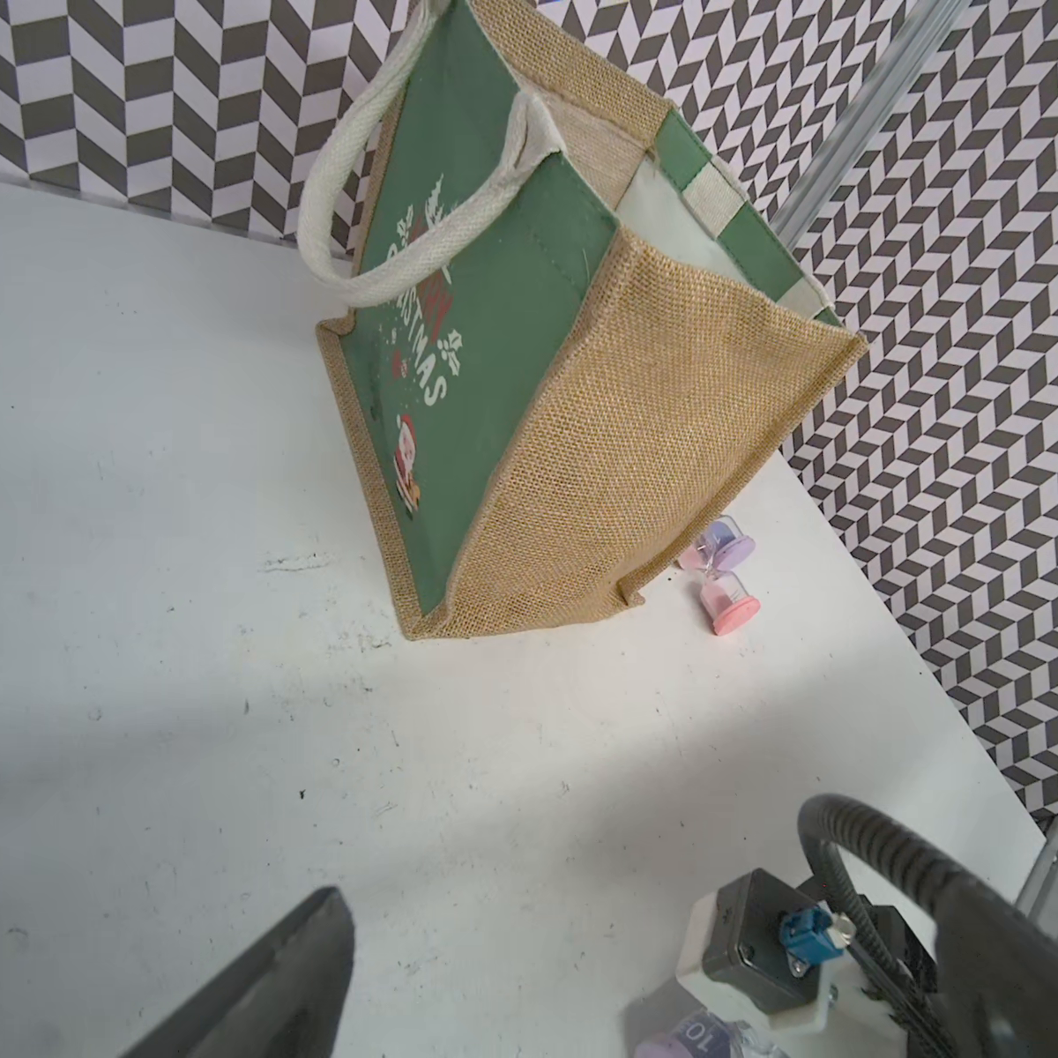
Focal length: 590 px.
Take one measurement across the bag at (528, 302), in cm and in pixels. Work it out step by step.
True size ≈ 31.0 cm
Edges: (363, 487), (687, 126)
Size in pixels = √((687 − 363)² + (487 − 126)²) = 485 px
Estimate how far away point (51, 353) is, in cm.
31.5
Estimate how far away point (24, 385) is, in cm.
29.9
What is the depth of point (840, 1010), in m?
0.210
